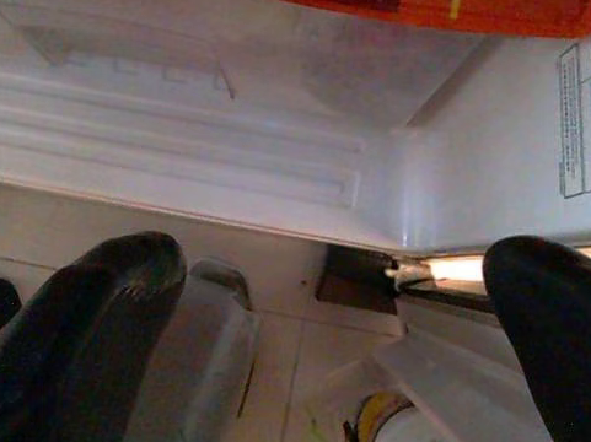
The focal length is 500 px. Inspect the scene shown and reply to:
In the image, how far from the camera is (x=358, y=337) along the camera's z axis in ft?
1.995

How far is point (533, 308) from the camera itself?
8.7 centimetres

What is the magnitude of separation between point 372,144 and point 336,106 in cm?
6.8

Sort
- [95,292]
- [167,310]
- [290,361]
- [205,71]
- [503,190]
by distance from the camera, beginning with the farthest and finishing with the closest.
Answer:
[290,361] → [205,71] → [503,190] → [167,310] → [95,292]

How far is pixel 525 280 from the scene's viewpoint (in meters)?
0.090

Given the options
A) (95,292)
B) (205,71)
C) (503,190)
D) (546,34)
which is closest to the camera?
(95,292)

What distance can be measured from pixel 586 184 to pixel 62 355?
0.207 m

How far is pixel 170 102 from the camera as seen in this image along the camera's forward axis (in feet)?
1.606

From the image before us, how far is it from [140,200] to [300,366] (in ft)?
0.925

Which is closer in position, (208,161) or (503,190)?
(503,190)

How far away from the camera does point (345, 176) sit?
1.608 feet

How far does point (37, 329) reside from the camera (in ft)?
0.209

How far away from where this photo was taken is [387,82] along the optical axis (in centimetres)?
36.9

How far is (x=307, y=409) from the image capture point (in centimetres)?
61.9

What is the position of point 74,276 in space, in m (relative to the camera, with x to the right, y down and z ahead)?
(-0.033, 0.008, 0.075)

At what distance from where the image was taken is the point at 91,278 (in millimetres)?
74

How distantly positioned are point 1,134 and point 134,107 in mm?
137

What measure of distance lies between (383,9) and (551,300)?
0.159 m

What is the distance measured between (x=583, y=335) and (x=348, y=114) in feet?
1.311

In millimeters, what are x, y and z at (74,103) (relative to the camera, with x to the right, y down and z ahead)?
(-221, -117, 492)

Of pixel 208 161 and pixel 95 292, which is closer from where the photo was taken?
pixel 95 292

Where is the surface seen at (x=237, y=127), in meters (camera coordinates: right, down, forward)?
(-0.057, -0.093, 0.489)

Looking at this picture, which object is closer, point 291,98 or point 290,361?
point 291,98
